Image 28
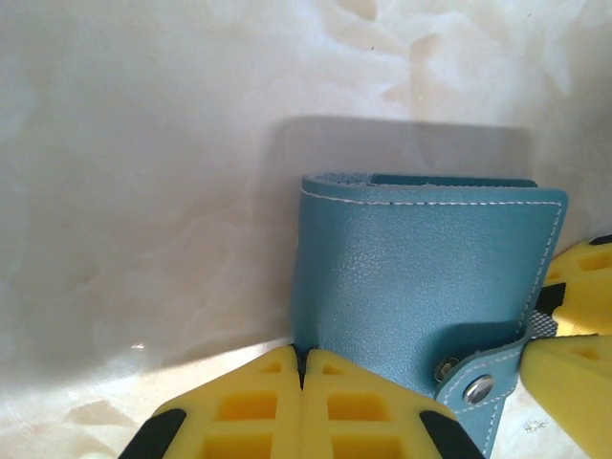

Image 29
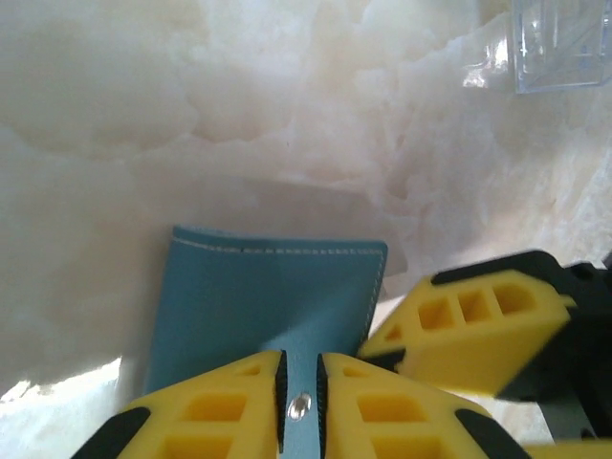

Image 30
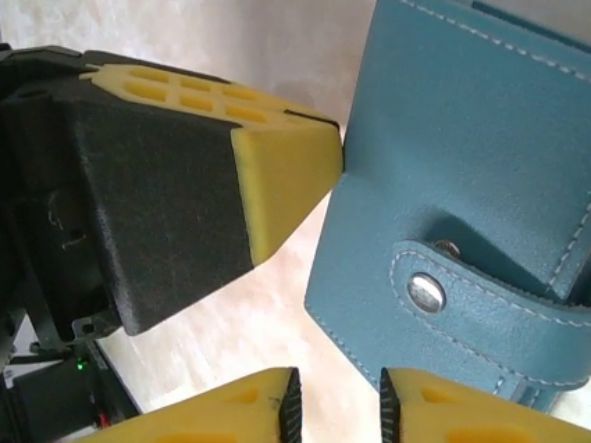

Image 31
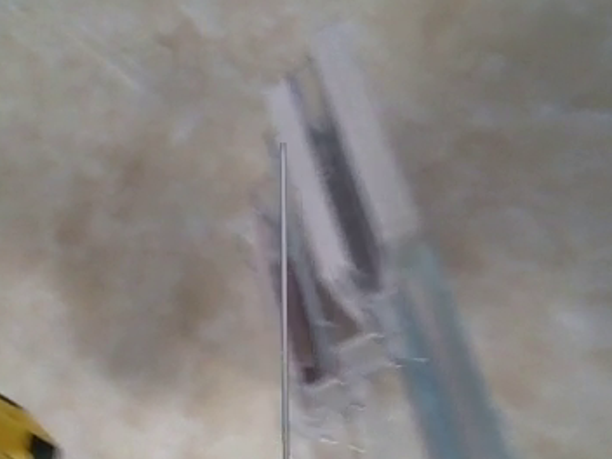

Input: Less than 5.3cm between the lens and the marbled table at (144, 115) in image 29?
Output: No.
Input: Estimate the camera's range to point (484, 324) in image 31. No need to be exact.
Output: 28cm.
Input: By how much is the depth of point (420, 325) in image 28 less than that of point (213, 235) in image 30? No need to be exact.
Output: 3cm.
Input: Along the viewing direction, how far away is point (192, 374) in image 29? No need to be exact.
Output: 9cm.
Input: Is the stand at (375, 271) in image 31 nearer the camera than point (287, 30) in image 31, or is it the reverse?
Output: The stand at (375, 271) in image 31.
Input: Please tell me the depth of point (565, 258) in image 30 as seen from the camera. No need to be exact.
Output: 10cm.
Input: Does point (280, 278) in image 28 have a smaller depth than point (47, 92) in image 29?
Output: No.
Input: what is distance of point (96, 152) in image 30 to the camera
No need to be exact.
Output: 11cm.
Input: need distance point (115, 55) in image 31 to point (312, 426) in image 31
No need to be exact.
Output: 32cm.
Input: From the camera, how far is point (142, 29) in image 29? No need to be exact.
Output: 8cm.
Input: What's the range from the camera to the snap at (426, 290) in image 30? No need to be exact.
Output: 12cm.
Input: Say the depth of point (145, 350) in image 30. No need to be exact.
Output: 40cm.
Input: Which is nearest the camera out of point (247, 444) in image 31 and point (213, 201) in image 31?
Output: Point (247, 444) in image 31.
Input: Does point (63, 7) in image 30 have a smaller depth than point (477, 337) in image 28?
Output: No.
